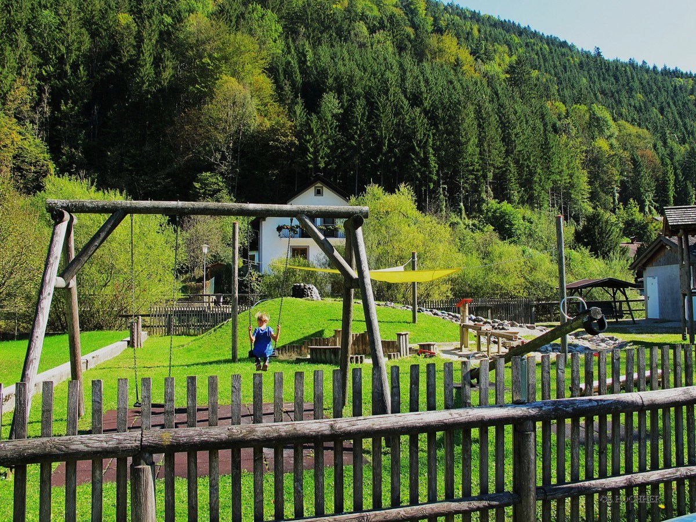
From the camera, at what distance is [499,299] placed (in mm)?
26219

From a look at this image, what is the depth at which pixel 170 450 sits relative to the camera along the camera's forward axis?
2818mm

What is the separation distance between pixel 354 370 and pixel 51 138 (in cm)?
6262

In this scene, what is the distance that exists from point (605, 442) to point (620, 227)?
55.4m

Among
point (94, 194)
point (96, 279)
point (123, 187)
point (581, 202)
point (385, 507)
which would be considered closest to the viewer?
point (385, 507)

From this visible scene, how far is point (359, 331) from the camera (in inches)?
629

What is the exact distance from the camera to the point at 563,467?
3383 mm

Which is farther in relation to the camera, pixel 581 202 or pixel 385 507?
pixel 581 202

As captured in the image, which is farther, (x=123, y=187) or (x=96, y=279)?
(x=123, y=187)

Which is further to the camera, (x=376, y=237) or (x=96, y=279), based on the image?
(x=376, y=237)

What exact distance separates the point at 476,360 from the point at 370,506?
8639 mm

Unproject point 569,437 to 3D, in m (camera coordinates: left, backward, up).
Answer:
(-2.30, -5.37, -1.84)

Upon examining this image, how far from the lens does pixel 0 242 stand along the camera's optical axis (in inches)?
688

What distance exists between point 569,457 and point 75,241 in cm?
2070

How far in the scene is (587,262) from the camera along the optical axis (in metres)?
39.7

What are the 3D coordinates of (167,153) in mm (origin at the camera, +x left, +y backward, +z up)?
(19839, -56875, 11852)

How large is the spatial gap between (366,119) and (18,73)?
121 ft

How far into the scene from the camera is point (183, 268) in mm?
39125

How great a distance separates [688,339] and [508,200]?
5240 cm

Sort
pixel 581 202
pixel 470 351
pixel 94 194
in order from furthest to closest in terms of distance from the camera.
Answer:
pixel 581 202, pixel 94 194, pixel 470 351

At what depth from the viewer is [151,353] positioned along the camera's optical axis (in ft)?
48.3

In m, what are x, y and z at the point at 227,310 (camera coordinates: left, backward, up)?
(5.42, -23.27, -2.23)

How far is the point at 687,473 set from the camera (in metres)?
3.63
